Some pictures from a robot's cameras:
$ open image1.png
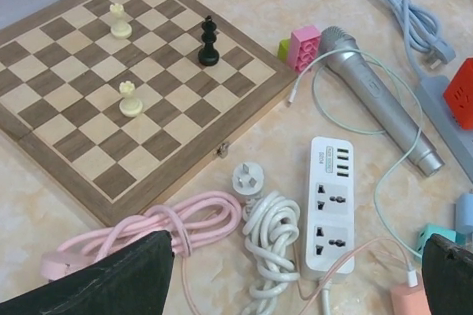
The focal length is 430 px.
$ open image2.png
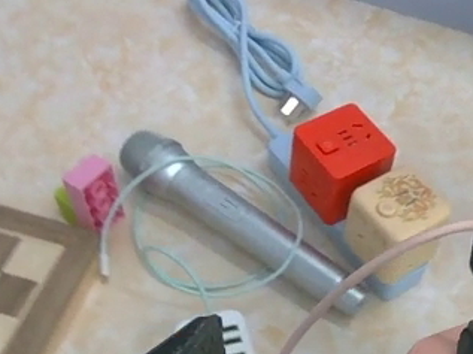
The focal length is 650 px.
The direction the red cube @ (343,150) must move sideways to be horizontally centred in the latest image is left.
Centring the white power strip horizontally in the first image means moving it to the left.
